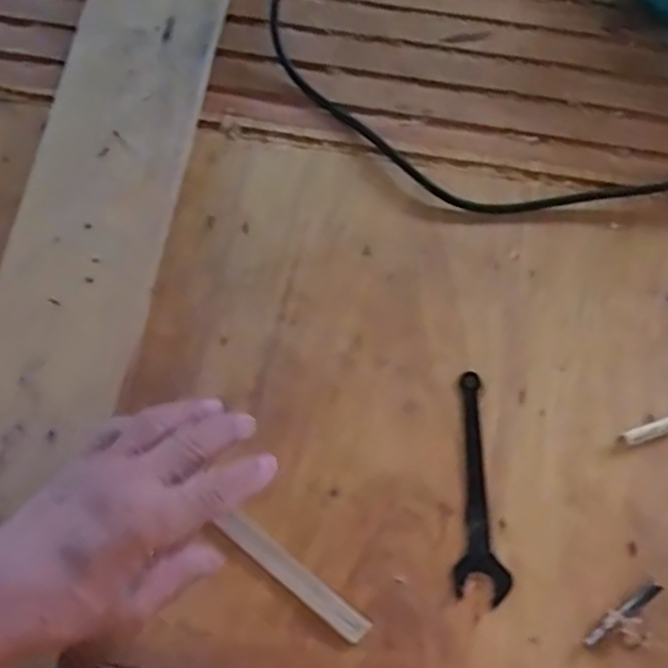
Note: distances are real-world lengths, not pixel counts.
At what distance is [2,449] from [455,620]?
0.314 m

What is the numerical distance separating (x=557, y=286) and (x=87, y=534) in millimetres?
351

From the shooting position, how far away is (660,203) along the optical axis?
1.723 feet

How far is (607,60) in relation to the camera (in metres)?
0.565

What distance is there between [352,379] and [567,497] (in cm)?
16.4

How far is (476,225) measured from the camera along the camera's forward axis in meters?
0.525

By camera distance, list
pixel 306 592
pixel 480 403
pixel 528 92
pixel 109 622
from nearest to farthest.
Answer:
pixel 109 622, pixel 306 592, pixel 480 403, pixel 528 92

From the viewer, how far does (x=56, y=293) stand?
0.485 meters

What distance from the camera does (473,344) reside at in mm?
498

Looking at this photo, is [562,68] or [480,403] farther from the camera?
[562,68]

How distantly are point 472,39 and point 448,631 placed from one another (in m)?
0.442

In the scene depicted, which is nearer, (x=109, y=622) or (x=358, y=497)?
(x=109, y=622)

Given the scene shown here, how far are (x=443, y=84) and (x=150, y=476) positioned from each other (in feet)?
1.225

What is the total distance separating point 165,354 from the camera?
496 mm

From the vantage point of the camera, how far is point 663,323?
1.653 feet

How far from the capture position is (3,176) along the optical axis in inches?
20.95

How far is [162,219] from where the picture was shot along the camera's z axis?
0.522 m

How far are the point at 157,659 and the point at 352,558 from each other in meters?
0.140

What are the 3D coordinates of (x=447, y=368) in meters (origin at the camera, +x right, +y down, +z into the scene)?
(0.079, 0.024, 0.495)

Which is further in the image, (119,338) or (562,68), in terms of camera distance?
(562,68)

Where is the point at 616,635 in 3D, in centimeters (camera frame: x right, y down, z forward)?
(17.8, 19.0, 44.8)

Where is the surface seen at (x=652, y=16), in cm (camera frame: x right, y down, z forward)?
(25.6, -25.6, 57.3)

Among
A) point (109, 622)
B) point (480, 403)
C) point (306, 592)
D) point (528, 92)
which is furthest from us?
point (528, 92)
